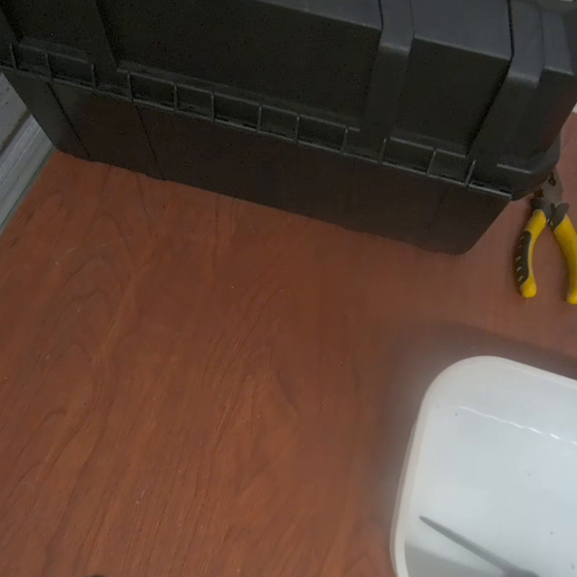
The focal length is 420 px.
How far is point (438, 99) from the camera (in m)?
0.252
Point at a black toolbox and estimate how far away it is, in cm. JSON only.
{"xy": [360, 95], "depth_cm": 26.3}
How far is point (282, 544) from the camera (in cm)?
29.7
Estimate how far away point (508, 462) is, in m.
0.318
